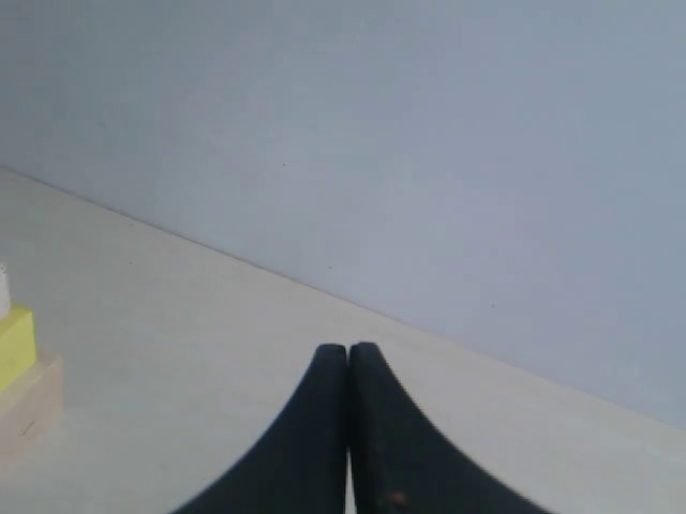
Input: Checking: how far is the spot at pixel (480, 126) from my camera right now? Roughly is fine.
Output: 54 centimeters
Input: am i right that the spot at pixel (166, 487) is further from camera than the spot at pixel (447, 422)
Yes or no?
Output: no
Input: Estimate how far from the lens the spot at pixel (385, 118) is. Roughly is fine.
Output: 56 centimeters
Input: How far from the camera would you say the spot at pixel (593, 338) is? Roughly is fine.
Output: 65 centimeters
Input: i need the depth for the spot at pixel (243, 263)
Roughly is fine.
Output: 74 centimeters
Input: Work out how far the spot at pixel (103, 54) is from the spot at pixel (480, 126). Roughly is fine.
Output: 43 centimeters
